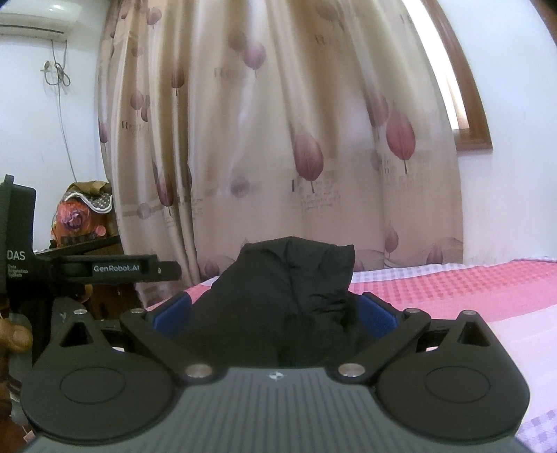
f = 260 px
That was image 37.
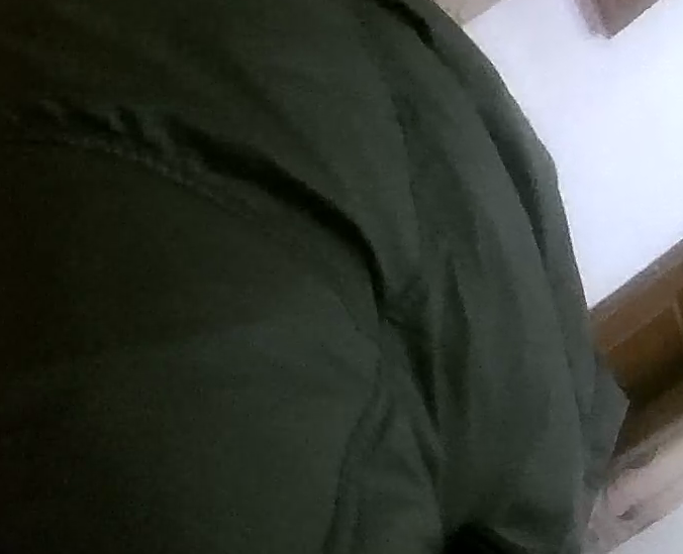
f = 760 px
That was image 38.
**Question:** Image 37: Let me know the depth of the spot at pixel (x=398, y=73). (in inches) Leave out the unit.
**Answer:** 20.6

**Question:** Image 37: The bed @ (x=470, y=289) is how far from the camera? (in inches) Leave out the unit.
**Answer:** 18.6

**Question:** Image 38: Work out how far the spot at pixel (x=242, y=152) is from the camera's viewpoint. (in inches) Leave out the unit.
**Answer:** 4.2

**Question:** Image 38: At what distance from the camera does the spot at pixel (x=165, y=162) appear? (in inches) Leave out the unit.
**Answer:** 4.1

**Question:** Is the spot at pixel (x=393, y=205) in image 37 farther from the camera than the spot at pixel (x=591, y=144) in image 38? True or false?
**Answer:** false

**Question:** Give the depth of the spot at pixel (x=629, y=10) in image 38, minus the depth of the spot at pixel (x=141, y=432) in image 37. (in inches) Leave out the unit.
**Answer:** 23.0

